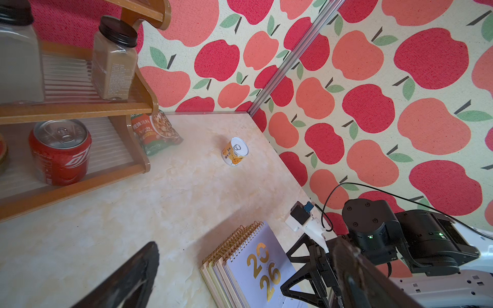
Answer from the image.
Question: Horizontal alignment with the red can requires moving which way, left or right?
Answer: left

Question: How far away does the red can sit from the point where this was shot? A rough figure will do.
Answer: 24 cm

